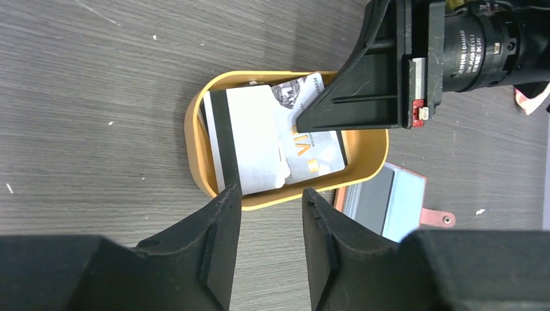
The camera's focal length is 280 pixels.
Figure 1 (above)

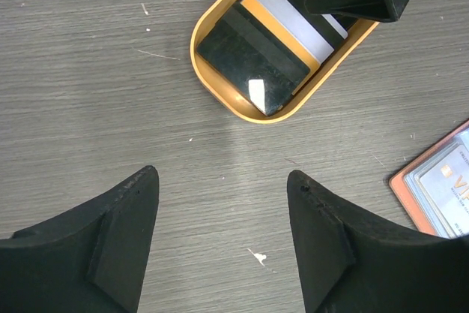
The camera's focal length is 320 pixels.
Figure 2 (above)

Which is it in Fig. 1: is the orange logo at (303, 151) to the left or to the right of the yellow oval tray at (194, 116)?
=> Right.
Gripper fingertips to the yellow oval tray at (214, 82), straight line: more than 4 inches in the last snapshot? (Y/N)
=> Y.
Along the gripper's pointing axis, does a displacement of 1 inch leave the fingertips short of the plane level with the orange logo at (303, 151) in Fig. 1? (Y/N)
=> Y.
